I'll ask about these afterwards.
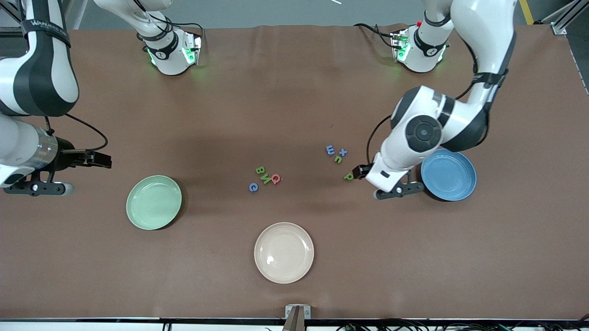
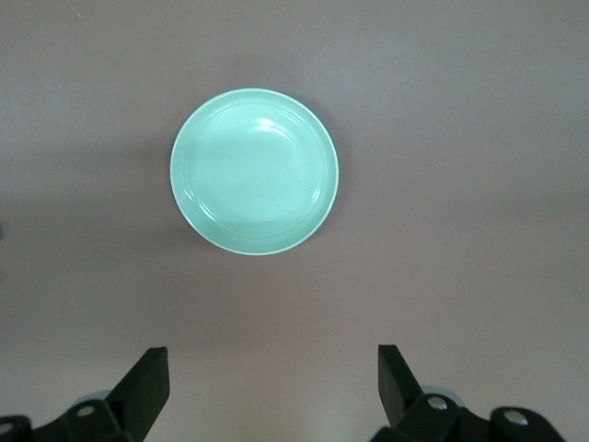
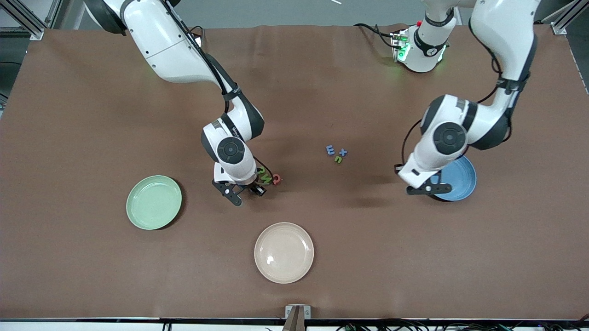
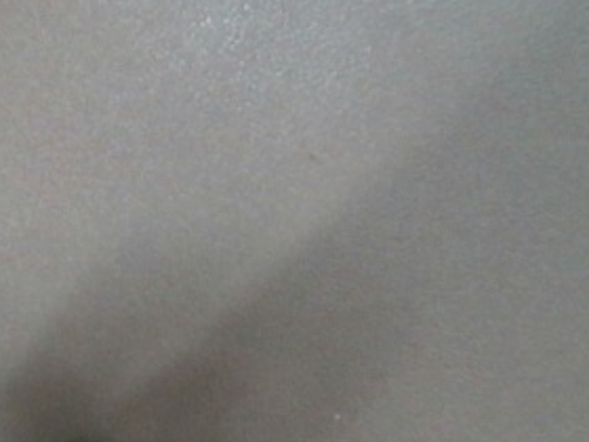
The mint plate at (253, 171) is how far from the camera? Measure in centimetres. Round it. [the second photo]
~44 centimeters
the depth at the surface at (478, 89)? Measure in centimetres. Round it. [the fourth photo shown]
~15 centimeters
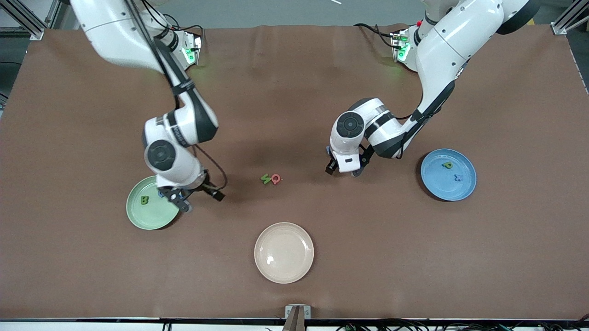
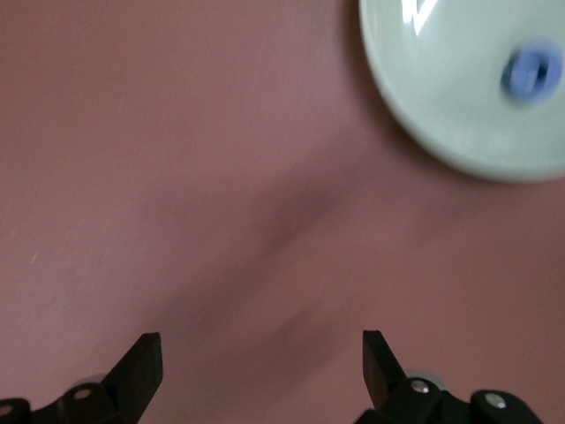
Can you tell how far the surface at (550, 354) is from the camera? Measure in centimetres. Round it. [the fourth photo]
~16 centimeters
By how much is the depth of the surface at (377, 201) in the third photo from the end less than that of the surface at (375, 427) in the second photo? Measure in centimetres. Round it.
40 centimeters
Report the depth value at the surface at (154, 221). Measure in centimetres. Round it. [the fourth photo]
~15 centimeters
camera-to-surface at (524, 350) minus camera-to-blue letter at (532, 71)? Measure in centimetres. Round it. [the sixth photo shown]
~4 centimeters
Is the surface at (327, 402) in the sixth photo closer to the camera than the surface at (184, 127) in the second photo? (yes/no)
yes
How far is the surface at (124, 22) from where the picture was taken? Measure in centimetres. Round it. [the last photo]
~20 centimeters
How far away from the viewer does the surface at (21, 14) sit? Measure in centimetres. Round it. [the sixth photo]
~20 centimeters
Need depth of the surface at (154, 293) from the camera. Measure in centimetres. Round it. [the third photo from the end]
~15 centimeters
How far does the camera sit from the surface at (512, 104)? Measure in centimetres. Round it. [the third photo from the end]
~16 centimeters
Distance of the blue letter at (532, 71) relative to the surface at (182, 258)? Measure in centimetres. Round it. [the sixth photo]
~25 centimeters
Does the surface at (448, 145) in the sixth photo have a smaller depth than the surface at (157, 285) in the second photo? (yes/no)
yes
